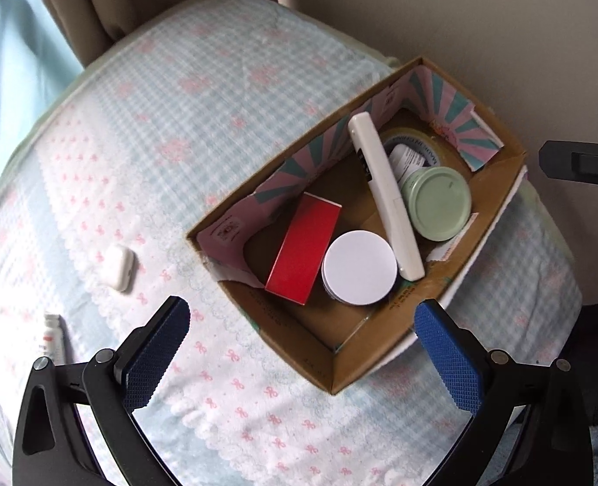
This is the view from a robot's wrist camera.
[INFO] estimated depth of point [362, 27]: 49 cm
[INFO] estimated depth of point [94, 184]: 32 cm
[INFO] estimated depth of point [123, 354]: 7 cm
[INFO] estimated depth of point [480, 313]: 27 cm
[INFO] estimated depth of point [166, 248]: 30 cm
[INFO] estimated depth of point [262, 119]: 33 cm
